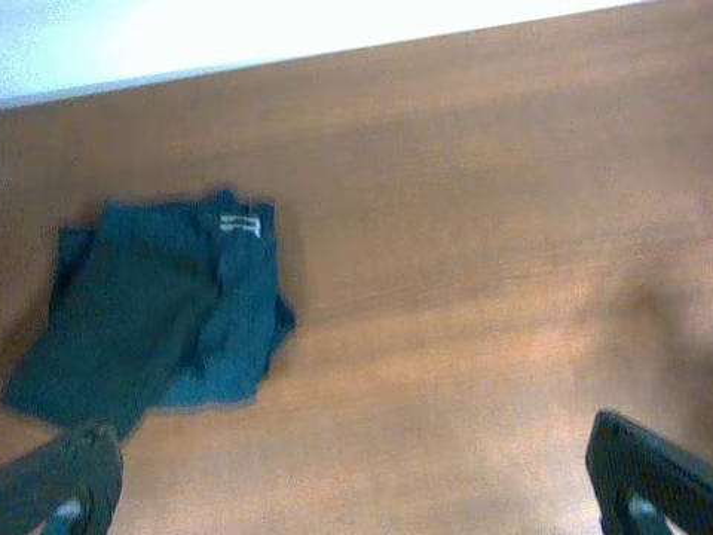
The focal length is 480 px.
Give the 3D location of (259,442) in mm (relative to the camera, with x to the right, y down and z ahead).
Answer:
(-101, 181, 499)

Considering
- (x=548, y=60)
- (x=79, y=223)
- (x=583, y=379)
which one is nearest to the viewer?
(x=583, y=379)

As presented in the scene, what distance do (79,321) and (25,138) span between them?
356mm

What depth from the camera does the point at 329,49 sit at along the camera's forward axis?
71.4 centimetres

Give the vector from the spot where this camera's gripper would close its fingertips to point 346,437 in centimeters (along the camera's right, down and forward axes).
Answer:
(-0.9, 14.2, 40.2)

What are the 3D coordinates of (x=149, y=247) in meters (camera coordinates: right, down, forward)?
(-0.234, -0.023, 0.545)

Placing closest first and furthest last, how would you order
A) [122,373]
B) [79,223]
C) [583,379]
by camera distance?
[122,373] < [583,379] < [79,223]

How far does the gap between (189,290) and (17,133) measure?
16.16 inches

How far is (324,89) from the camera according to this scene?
0.68 m

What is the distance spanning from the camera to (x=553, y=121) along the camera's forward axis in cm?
64.5

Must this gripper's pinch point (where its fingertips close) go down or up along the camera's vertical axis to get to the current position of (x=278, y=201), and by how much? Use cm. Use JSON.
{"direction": "up", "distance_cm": 11.8}

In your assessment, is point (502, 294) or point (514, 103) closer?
point (502, 294)

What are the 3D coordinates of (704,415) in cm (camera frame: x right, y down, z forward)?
(36.0, 15.3, 49.1)

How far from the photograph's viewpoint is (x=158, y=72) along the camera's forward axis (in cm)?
70.0

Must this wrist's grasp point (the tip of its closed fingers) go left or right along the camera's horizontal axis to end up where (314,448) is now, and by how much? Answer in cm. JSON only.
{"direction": "left", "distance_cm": 4.3}

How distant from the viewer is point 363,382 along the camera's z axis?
0.52 metres

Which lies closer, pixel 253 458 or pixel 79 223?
pixel 253 458

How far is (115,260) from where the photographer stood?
1.720 ft

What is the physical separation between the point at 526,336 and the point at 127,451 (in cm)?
44.4

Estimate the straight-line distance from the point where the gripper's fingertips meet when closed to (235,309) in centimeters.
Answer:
41.8

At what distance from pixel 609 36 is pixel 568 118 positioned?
0.17 metres

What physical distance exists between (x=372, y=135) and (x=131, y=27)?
1.132ft

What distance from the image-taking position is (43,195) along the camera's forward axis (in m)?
0.63

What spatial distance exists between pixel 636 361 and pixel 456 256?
0.22 m

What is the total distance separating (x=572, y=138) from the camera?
632mm

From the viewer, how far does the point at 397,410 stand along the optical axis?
506 mm

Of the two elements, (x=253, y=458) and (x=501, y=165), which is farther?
(x=501, y=165)
